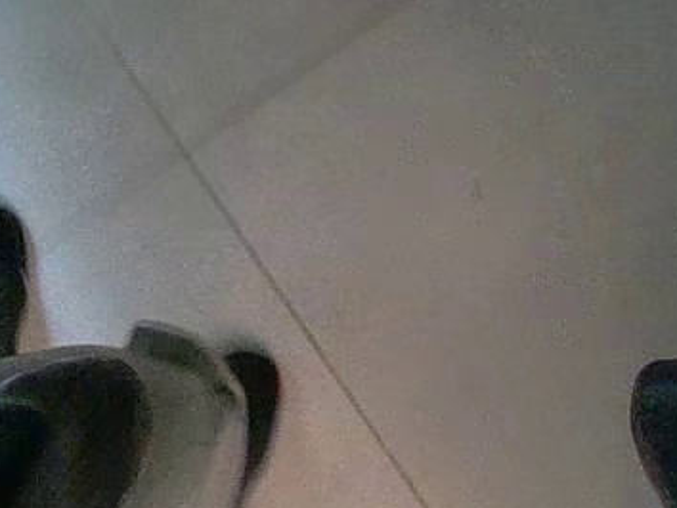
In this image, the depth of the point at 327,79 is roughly 63 cm.
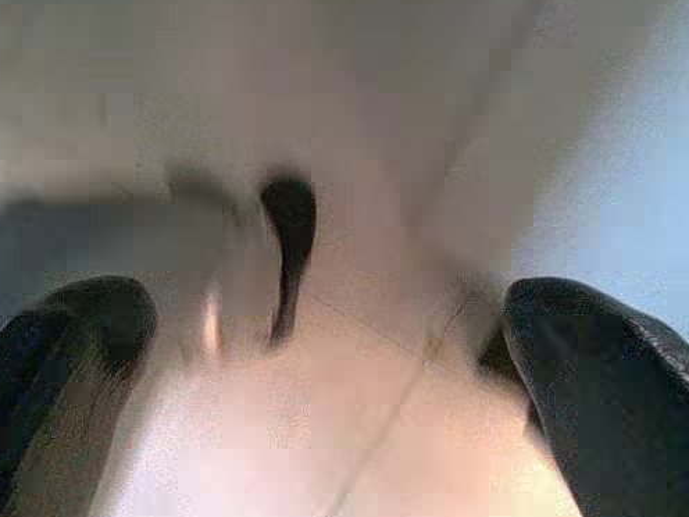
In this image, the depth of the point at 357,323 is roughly 61 cm.
